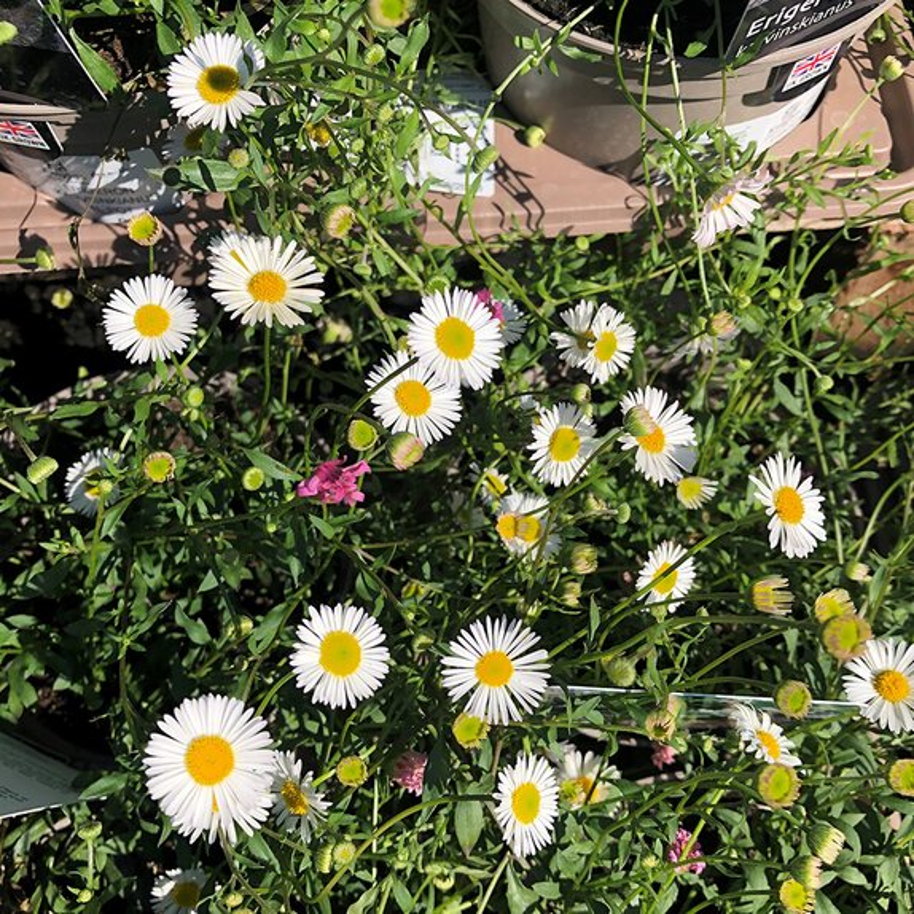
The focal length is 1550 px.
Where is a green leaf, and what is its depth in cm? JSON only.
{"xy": [96, 64], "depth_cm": 45.3}
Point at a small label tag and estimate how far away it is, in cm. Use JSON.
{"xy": [459, 153], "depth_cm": 54.7}
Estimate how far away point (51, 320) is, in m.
0.619
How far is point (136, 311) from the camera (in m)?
0.482
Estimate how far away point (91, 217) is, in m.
0.540
